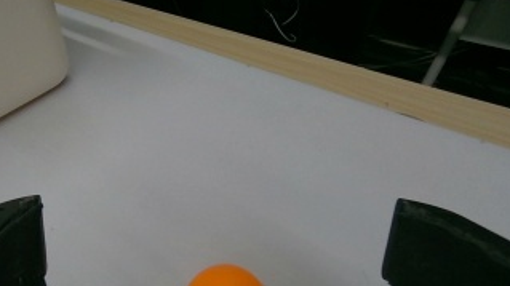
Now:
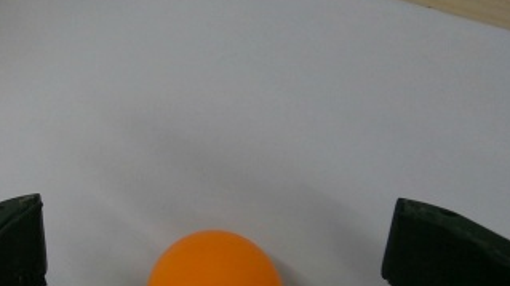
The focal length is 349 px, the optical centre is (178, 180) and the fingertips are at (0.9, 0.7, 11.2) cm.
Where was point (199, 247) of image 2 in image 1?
[216, 271]
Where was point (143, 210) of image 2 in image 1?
[174, 251]
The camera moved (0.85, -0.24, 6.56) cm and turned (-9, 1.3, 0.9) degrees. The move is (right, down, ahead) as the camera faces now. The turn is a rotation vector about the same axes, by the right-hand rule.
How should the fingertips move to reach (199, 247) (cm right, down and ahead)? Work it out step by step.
Match in image 1: (216, 271)
Lens distortion: small
With the camera's turn undone = (216, 271) rotated by (9, -1.3, -0.9) degrees = (208, 214)
Disparity in y = 214 - 247 = -33 px
Pixels from centre = 214 - 180 = 34 px
Depth = (focal length * move down - pixels from centre * move ahead) / disparity = (349 * (-0.24) - 34 * 6.56) / (-33) = (-83.76 - 223.04) / (-33) = -306.8 / (-33) = 9.3 cm
Right of the camera = (x - centre x) * depth / focal length = (199 - 178) * 9.3 / 349 = 0.6 cm
Down from the camera = (y - centre y) * depth / focal length = (247 - 180) * 9.3 / 349 = 1.8 cm
Offset = (right, down, depth) - fingertips = (0.6, 1.8, 9.3) - (0.9, 0.7, 11.2) = (-0.3, 1.1, -1.9) cm
If I closed now, would that point be between the fingertips? yes
